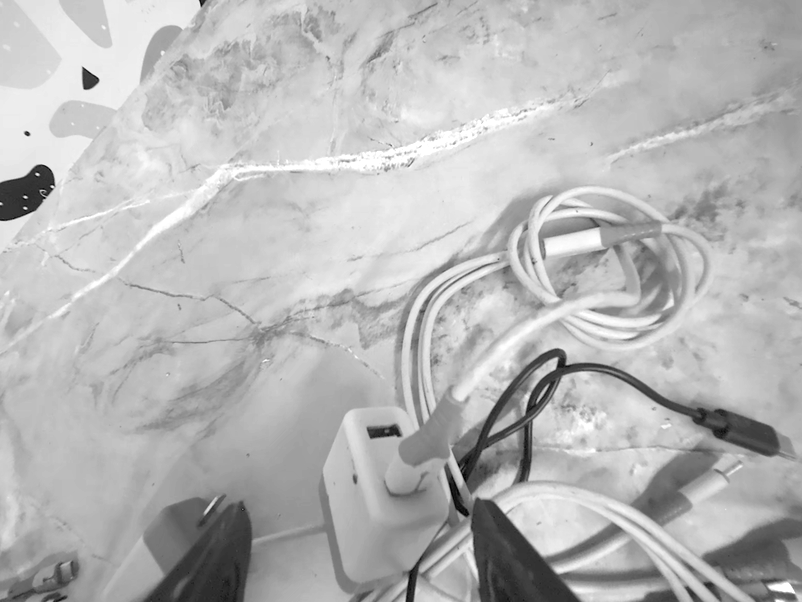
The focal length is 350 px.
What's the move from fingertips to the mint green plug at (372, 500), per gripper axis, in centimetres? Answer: Right: 0.2 centimetres; up: 0.2 centimetres; forward: 0.4 centimetres.
